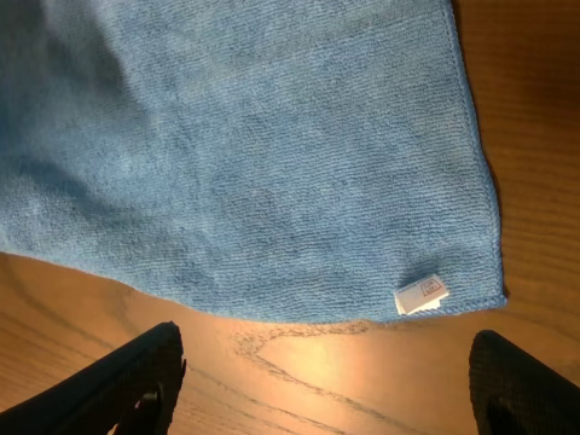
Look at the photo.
For this frame, decide whether the end effector is aligned with the blue cloth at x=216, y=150 to within 4 centimetres. Yes or no?
=> no
Where is the small white tag at x=418, y=297 left-right relative to the gripper fingers, and how far? Roughly is fine. Write numbers in words.
=> five centimetres right
How far is the small white tag at x=418, y=297 beyond where the jaws currently end, along the gripper axis? Roughly is fine. Write numbers in words.
=> nine centimetres
Distance from the jaw tips to the blue cloth along the approach axis? Roughly is fine. Write numbers in words.
=> fourteen centimetres
